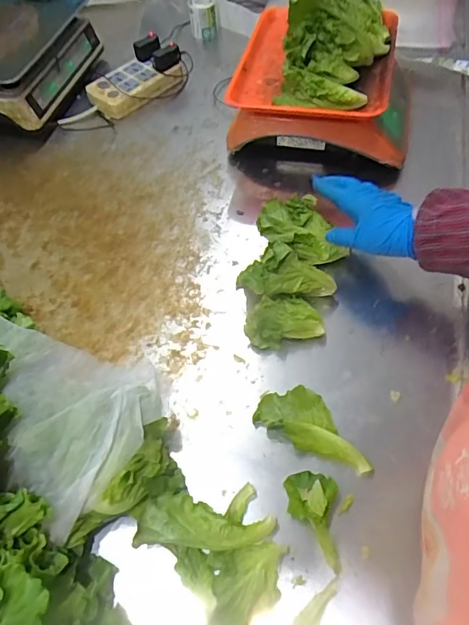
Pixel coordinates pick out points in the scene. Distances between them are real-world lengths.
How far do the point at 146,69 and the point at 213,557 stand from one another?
34.26 inches

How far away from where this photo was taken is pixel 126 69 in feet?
2.92

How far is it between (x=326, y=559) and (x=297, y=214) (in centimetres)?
43.1

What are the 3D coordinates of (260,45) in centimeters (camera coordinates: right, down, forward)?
(4.5, -45.6, 76.6)

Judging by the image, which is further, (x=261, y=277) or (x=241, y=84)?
(x=241, y=84)

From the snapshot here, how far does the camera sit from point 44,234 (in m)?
0.71

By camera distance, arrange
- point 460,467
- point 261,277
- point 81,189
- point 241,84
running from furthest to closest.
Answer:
1. point 81,189
2. point 241,84
3. point 261,277
4. point 460,467

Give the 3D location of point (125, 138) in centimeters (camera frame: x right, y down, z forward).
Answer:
(-20.0, -31.9, 82.2)

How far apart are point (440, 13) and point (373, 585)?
1154 mm

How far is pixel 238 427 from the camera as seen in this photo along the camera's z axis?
0.53 meters

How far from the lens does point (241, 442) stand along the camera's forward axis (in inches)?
20.33

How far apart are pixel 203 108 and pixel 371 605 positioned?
0.82 meters

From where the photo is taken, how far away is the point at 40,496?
421 mm

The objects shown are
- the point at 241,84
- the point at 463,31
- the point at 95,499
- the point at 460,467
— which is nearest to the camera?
the point at 460,467

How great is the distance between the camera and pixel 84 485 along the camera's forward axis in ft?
1.39

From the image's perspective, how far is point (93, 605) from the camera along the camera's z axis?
38.7 cm

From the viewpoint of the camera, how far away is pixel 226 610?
0.41 meters

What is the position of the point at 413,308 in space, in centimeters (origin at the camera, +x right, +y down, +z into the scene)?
(24.6, -0.6, 61.7)

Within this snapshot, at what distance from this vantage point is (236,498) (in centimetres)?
47.4

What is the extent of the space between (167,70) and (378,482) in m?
0.83

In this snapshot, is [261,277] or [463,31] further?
[463,31]

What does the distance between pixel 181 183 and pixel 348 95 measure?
295 millimetres

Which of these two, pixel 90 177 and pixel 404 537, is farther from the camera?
pixel 90 177
